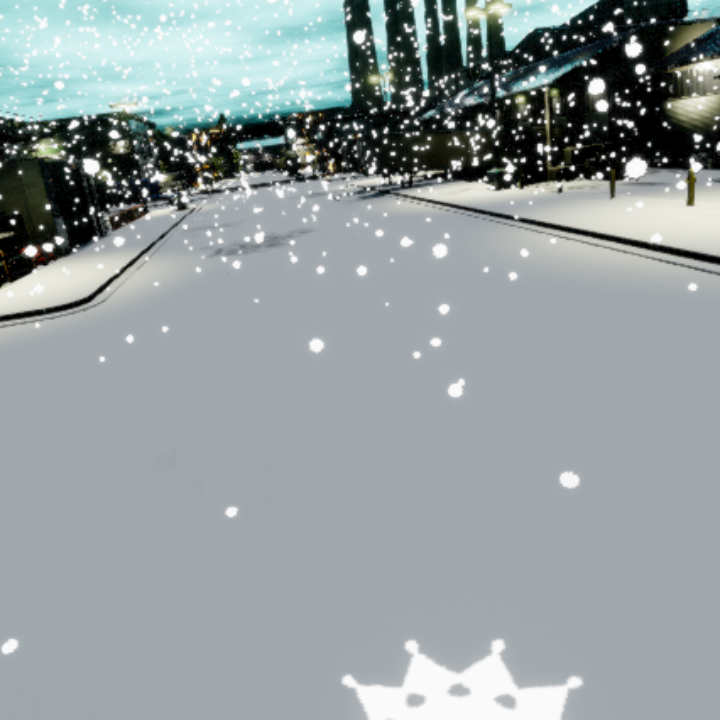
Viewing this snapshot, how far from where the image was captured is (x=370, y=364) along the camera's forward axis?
30.8ft

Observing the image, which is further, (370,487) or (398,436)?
(398,436)

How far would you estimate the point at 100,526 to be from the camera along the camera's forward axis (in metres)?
6.08

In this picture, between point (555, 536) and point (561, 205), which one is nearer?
point (555, 536)

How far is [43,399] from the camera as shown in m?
9.69

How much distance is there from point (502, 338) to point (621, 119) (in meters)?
31.2

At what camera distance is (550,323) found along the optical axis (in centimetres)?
1016

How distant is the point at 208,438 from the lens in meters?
7.61

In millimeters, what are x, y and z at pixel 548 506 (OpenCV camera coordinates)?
(1814, 1377, 5543)

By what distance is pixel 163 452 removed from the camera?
7426mm

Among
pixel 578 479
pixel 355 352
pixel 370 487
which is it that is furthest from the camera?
pixel 355 352

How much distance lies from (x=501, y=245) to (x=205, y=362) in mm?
10707

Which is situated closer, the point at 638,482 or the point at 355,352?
the point at 638,482

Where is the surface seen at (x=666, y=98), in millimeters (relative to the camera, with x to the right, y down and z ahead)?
(18443, -15808, 31508)

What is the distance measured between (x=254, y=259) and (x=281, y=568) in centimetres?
1668

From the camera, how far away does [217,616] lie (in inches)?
187

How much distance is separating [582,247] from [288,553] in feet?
44.0

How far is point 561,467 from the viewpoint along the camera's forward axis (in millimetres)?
6088

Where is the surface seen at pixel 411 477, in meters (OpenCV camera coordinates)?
(0.55, 1.26, 6.23)

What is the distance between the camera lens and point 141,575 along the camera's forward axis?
531 cm

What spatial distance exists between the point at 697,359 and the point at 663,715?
581 cm

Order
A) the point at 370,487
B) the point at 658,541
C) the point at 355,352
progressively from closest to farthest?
the point at 658,541 → the point at 370,487 → the point at 355,352

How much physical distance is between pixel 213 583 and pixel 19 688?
60.7 inches
